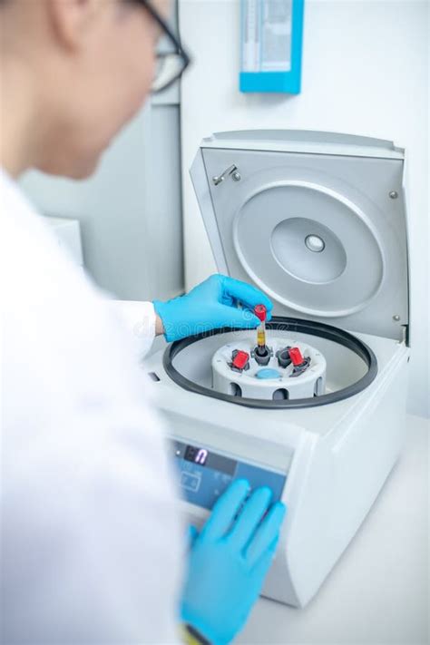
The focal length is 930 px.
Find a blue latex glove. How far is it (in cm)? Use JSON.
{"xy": [211, 307], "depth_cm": 116.5}
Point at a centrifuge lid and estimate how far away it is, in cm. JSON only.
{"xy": [310, 222], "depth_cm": 119.1}
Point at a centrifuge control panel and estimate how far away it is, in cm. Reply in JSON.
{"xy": [218, 474], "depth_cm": 92.1}
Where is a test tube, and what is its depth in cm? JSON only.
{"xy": [261, 328], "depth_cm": 117.5}
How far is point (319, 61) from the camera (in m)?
1.248
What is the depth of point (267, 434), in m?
0.921
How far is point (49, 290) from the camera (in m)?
0.705
